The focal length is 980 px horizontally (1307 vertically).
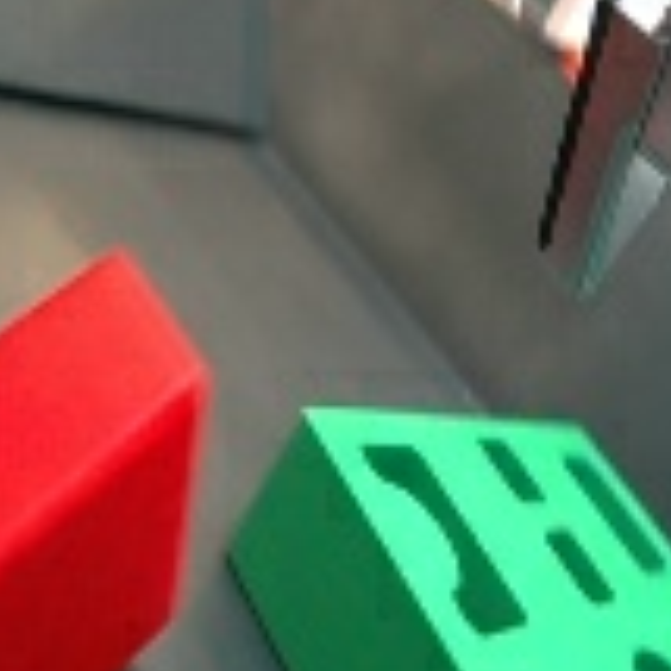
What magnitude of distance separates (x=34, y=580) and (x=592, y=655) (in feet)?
0.828

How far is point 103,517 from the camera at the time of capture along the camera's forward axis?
0.470ft

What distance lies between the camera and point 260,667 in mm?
316

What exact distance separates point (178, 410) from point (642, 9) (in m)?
0.078

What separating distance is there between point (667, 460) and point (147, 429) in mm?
468

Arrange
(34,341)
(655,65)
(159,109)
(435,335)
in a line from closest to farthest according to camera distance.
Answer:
1. (655,65)
2. (34,341)
3. (159,109)
4. (435,335)

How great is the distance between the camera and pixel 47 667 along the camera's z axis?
0.523 ft

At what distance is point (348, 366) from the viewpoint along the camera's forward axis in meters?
0.501

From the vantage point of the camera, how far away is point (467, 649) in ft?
0.970

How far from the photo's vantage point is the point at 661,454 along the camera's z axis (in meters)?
0.558

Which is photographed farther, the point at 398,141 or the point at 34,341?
the point at 398,141

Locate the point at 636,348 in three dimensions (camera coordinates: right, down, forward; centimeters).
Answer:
(17.1, 0.4, 56.6)

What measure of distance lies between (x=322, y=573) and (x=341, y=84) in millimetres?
364

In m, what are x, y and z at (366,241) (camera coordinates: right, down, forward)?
(0.020, -0.046, 0.618)

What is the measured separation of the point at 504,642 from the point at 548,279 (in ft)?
0.968

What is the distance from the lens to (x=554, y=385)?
0.576 meters

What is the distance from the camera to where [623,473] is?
1.844 ft

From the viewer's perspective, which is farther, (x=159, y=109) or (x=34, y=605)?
(x=159, y=109)

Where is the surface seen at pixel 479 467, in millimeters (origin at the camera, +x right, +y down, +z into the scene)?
(56, 37, 389)

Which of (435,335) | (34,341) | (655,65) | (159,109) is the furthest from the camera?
(435,335)

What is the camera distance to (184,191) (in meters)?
0.510

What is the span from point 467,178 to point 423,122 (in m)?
0.040
